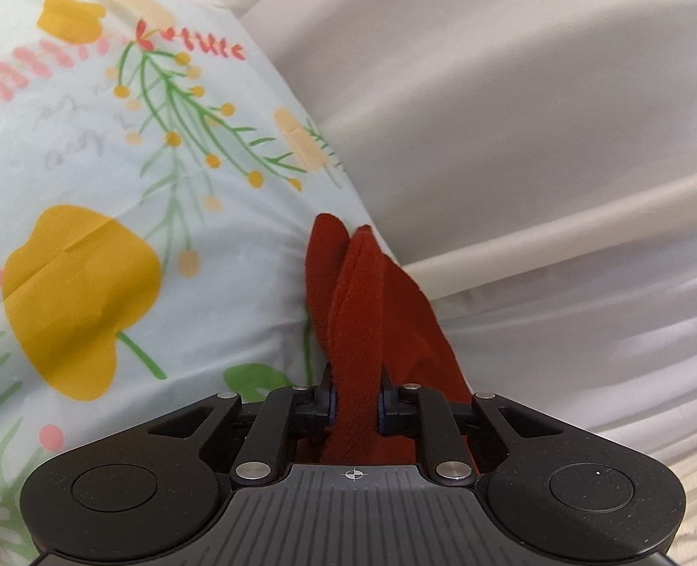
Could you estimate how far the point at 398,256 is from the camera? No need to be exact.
41 centimeters.
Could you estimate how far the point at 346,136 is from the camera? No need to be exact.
34 centimeters.
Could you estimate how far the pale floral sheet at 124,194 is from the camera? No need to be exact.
13 centimeters.
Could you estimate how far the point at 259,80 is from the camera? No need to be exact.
26 centimeters.
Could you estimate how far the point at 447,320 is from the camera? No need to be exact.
46 centimeters.
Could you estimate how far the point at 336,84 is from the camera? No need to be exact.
32 centimeters.
